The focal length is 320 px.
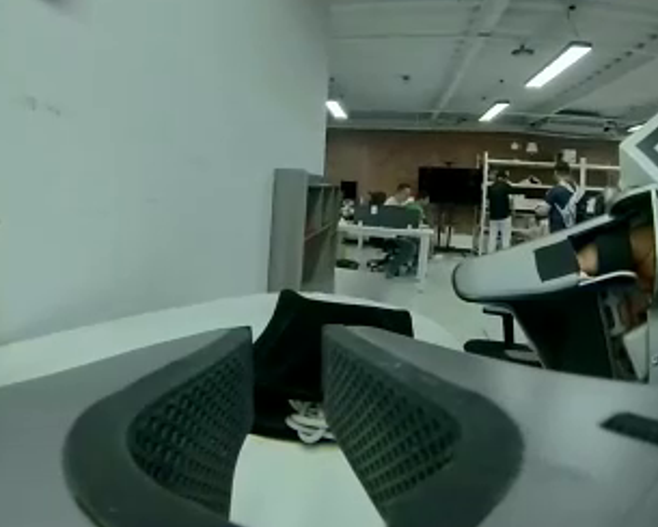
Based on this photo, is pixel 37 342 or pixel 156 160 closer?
pixel 37 342

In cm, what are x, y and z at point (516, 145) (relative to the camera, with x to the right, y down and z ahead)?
(287.6, -161.6, 442.7)

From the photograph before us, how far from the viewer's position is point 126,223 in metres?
0.528

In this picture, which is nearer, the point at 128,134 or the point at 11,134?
the point at 11,134

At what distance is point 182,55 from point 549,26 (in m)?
3.722

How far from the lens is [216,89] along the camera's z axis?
73.2 centimetres

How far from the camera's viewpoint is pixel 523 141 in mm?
4399

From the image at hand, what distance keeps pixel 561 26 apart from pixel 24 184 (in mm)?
4149

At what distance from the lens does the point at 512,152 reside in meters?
4.453

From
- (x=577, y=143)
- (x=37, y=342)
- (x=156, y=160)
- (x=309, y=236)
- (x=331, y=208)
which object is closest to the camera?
(x=37, y=342)

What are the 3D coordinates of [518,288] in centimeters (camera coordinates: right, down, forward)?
(10.5, 1.8, 17.7)

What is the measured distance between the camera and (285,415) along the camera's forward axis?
34.7 centimetres

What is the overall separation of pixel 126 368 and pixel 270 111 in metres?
1.215

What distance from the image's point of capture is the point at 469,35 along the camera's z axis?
2723 millimetres

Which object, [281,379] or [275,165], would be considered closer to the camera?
[281,379]

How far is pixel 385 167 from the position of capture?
4.586m

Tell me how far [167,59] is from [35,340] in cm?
56.3

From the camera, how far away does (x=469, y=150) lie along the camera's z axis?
447.5cm

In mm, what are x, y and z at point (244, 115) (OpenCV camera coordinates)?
(-260, -455, 919)

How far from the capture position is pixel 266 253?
131.2cm

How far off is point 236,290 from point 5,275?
0.762 metres

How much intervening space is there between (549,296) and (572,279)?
0.060ft

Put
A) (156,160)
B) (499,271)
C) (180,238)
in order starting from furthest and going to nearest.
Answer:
(180,238)
(156,160)
(499,271)
